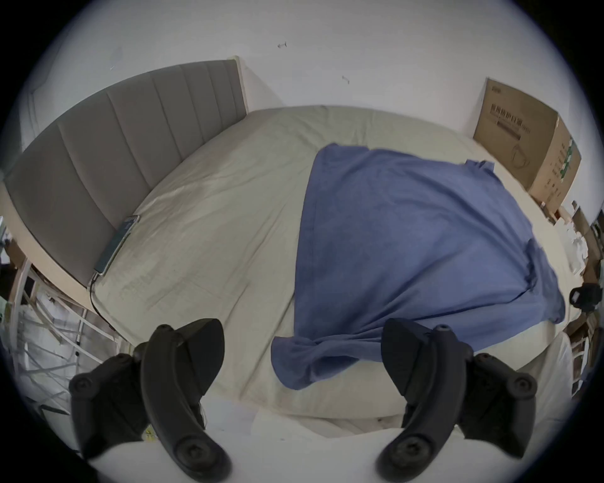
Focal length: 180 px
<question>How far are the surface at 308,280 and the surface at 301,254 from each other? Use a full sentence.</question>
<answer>The surface at 301,254 lies at a distance from the surface at 308,280 of about 37 mm.</answer>
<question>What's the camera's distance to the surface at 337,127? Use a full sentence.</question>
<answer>Along the camera's viewing axis, the surface at 337,127 is 514 mm out.</answer>
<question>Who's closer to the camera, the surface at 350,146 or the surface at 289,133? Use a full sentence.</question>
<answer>Checking the surface at 350,146 against the surface at 289,133, the one with less depth is the surface at 350,146.</answer>
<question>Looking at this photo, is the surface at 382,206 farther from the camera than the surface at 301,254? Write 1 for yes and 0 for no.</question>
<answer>1</answer>
